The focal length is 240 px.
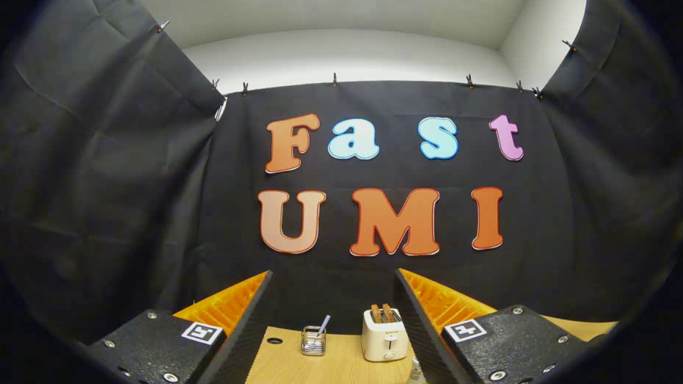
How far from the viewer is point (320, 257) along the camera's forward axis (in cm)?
85.4

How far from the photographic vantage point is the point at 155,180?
71.2cm

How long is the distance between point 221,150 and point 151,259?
674 mm

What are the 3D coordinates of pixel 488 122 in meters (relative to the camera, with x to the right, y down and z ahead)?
(0.754, -0.384, 1.013)

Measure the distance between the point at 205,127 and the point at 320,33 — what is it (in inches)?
84.96

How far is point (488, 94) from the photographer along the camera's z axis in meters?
1.10

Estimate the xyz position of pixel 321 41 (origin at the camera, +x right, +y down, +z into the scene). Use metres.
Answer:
(-0.211, -1.898, 2.161)

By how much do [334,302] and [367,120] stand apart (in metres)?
0.90

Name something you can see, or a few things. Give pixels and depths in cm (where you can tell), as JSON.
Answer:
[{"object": "small wire basket", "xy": [314, 339]}, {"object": "bottle", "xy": [415, 382]}, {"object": "wooden table", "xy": [329, 383]}, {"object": "white toaster", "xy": [385, 334], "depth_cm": 50.6}]

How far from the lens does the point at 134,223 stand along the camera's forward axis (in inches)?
23.47

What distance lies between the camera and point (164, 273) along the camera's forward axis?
0.69m

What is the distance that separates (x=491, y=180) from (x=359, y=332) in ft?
2.90

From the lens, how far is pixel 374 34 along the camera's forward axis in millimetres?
2194

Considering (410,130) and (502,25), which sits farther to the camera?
(502,25)

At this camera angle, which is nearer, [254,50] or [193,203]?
[193,203]

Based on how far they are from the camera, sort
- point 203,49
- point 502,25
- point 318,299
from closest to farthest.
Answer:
point 318,299
point 502,25
point 203,49

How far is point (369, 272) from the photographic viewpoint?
817mm

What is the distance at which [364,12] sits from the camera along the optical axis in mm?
1924
